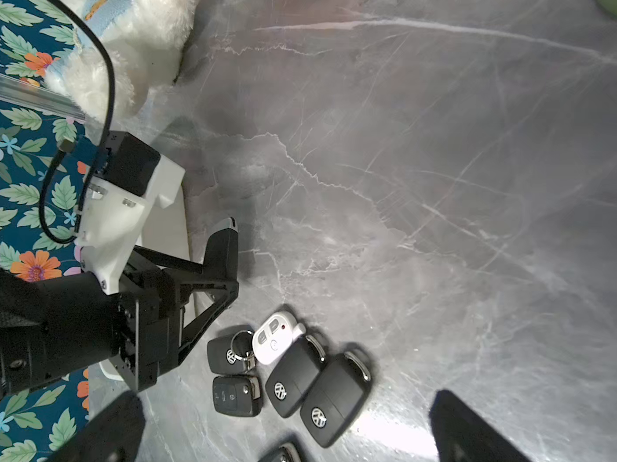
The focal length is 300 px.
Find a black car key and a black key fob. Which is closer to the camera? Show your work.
Black car key: pixel (339, 391), depth ≈ 20.6 cm
Black key fob: pixel (298, 369), depth ≈ 23.1 cm
Compare the depths: 20.6 < 23.1
Answer: black car key
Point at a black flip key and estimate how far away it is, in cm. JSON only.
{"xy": [231, 358], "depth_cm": 28.3}
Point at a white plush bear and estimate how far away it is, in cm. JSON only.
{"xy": [140, 16], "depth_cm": 30.1}
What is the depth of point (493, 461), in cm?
6.6
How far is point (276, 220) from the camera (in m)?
0.27
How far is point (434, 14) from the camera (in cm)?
18.7
